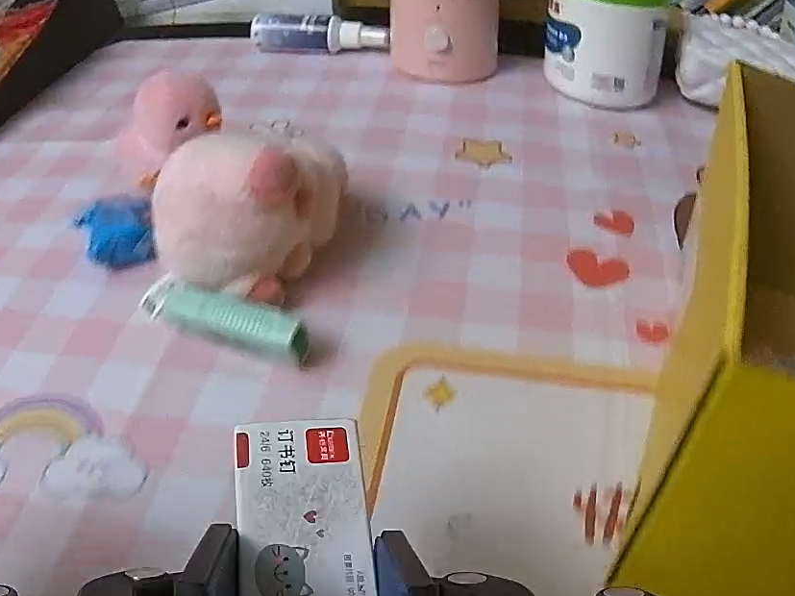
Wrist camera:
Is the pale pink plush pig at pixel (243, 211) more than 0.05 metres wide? Yep.
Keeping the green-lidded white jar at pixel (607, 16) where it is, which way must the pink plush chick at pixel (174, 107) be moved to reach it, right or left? Right.
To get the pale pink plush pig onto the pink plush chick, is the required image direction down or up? Up.
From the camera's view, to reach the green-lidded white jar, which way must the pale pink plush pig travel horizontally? Right.
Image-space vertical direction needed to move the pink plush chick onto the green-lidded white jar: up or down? Up.
